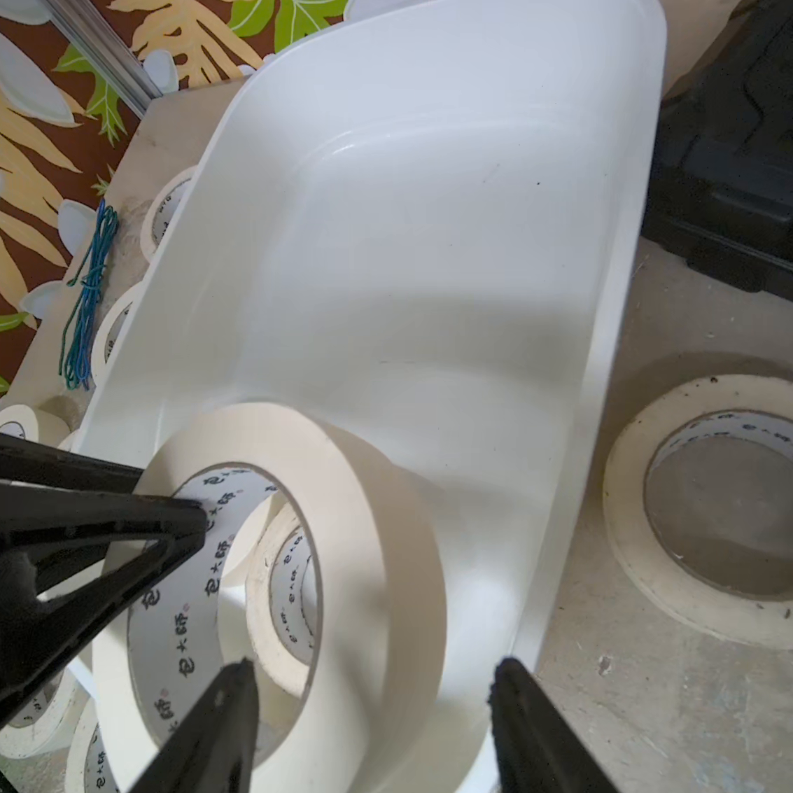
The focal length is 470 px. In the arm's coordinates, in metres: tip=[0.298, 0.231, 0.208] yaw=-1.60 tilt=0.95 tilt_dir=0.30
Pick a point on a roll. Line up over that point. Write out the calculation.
Roll: pixel (783, 415)
Where the gripper would land: (395, 683)
Error right in the image ≈ 0.136 m
Error up in the image ≈ 0.098 m
Image right, in the arm's axes = (cos(yaw), sin(yaw)) = (cos(-1.60), sin(-1.60)) = (-0.029, -1.000)
Image up, in the arm's axes = (-sin(yaw), cos(yaw)) = (1.000, -0.029)
Move = error right × image right + error up × image up = 0.136 × (-0.029, -1.000) + 0.098 × (1.000, -0.029) = (0.094, -0.139) m
Goal = tip + move = (0.298, 0.231) + (0.094, -0.139) = (0.392, 0.092) m
Distance to move = √(0.094² + (-0.139)²) = 0.168 m
Lined up to begin with (within 0.02 m)? 0.168 ≥ 0.02, so no
